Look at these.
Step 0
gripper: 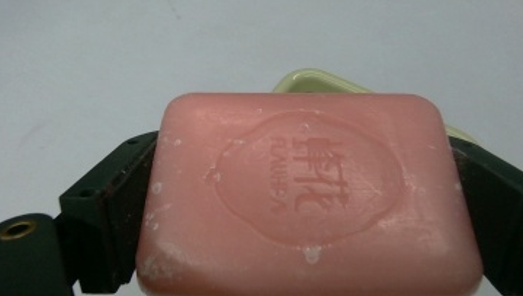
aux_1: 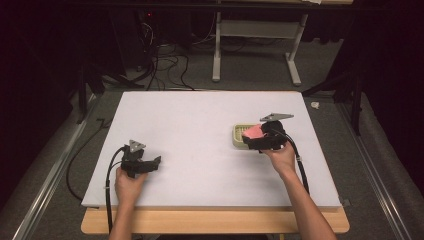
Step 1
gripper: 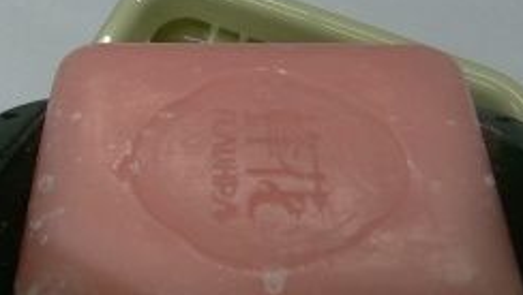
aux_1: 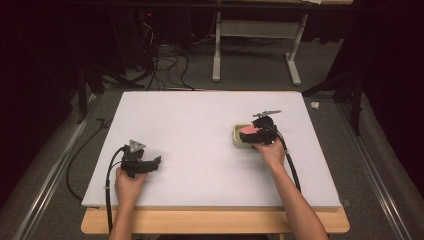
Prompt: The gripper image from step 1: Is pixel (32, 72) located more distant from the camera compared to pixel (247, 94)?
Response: yes

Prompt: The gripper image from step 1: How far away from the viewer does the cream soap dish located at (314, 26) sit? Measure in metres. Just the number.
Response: 0.132

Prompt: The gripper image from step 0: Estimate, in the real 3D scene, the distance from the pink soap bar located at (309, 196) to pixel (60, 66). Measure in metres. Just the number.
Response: 0.279

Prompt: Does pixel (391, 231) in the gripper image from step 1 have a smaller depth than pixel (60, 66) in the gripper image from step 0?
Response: yes

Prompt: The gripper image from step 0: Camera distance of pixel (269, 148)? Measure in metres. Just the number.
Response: 0.076

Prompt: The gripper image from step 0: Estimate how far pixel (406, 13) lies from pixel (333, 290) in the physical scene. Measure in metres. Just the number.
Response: 0.267

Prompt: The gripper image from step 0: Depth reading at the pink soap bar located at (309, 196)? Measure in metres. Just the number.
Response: 0.070

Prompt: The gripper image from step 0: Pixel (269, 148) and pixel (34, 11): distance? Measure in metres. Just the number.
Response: 0.353

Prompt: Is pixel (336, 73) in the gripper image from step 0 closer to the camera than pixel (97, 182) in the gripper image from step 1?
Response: no

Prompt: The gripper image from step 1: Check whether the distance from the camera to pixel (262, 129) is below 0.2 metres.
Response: yes

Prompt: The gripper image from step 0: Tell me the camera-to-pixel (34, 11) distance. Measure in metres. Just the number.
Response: 0.310

